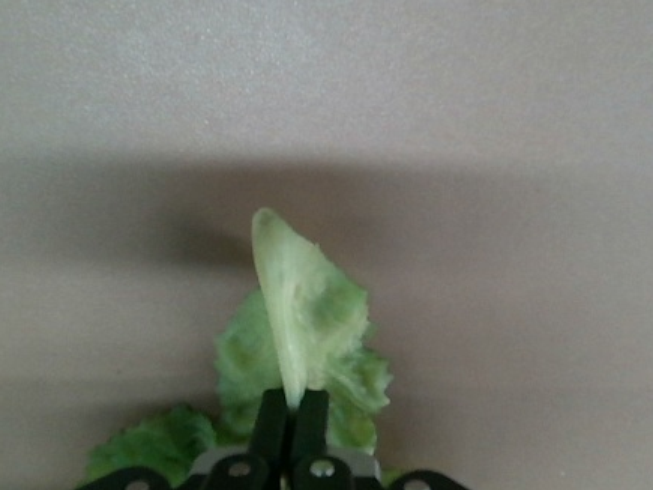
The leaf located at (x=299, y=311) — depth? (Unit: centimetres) 16
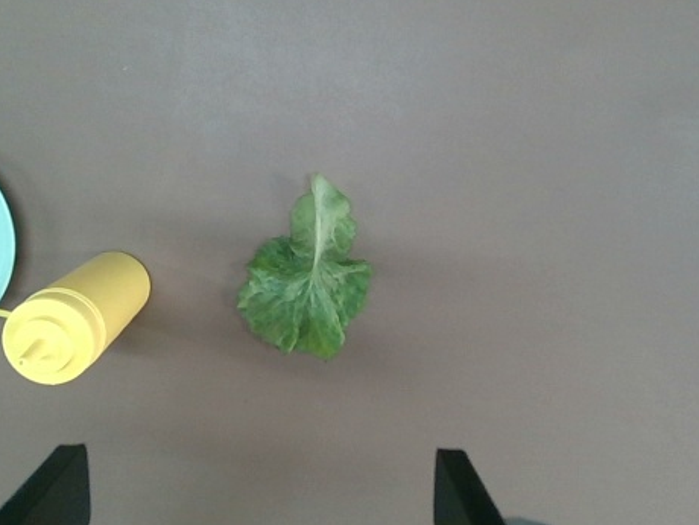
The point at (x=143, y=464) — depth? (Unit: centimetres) 58
